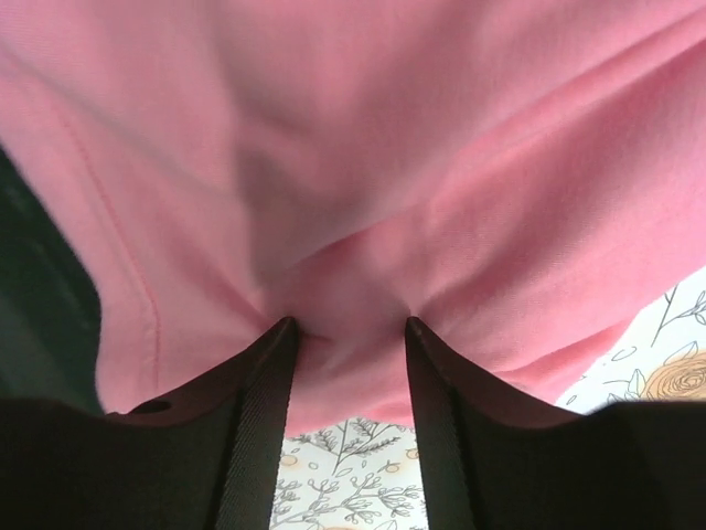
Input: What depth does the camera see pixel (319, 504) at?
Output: 0.25m from the camera.
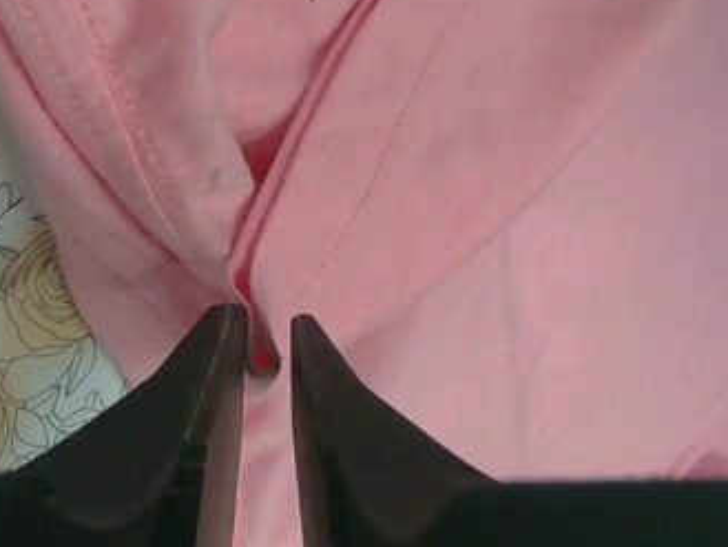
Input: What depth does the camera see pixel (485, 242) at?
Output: 0.19m from the camera.
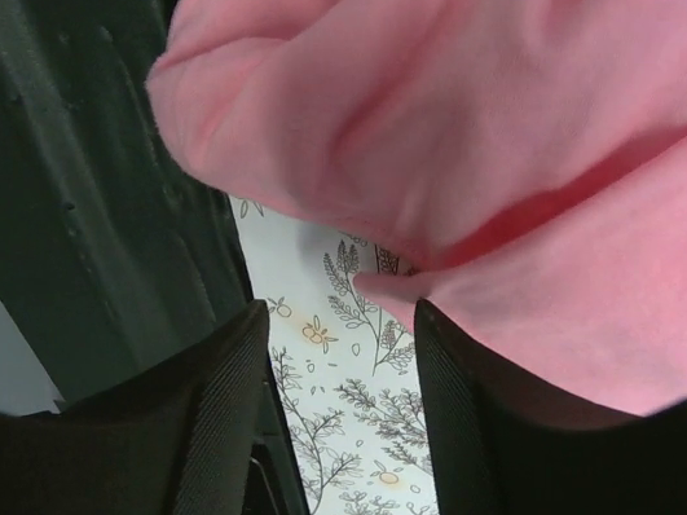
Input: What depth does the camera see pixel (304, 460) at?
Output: 0.25m from the camera.
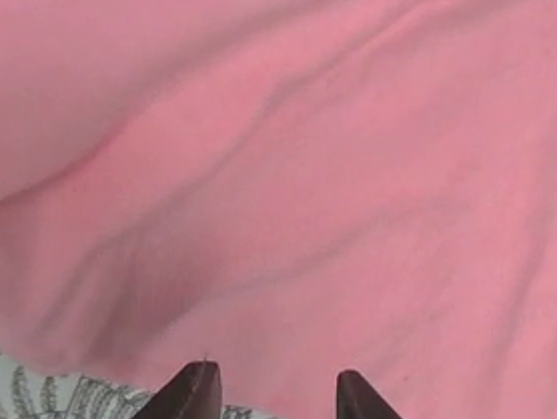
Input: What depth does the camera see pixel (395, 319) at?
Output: 0.22m from the camera.
